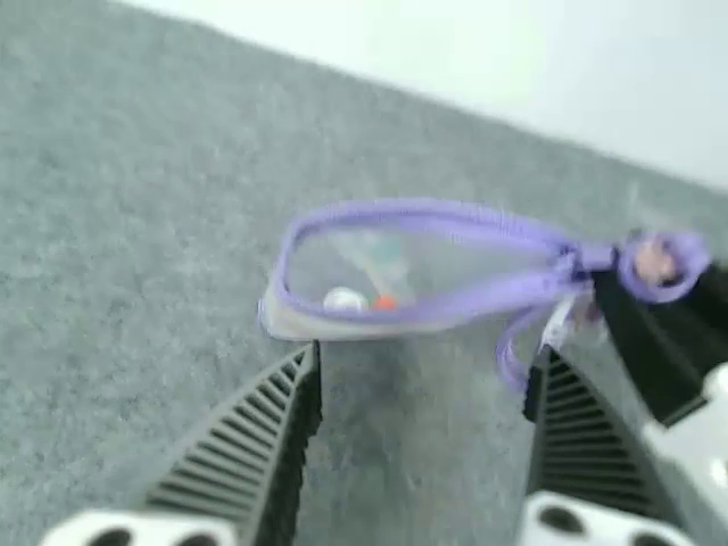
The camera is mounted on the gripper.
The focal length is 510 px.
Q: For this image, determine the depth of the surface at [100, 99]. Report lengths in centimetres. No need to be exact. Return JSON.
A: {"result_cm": 42}
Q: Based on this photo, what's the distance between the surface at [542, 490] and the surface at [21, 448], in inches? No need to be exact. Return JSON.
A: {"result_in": 12}
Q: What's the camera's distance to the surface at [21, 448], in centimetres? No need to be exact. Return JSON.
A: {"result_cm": 29}
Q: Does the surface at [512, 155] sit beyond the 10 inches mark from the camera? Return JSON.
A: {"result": true}
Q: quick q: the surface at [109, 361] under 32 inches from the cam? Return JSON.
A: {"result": true}
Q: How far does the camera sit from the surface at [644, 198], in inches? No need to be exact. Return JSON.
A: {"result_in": 23}
